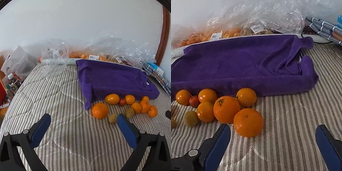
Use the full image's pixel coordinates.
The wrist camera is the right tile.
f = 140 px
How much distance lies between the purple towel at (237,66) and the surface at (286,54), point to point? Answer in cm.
~12.5cm
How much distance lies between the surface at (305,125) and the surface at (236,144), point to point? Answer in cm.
~10.3cm
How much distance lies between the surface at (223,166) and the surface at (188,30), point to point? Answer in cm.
~52.7cm
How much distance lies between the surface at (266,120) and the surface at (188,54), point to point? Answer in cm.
~30.5cm
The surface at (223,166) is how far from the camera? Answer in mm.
~152mm
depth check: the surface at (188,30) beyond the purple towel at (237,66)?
Yes
